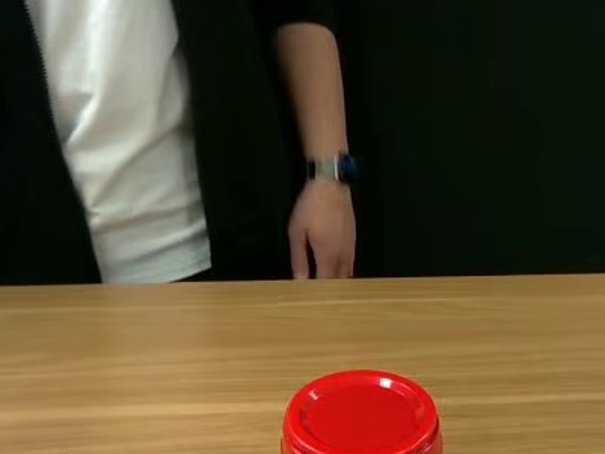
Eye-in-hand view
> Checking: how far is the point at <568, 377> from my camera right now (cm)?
About 43.2 cm.
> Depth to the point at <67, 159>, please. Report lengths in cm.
About 65.3 cm.
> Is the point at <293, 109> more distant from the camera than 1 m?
No.
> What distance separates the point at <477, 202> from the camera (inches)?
About 31.2 in.
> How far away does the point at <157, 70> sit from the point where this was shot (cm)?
About 63.0 cm.
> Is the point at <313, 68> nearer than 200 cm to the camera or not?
Yes.
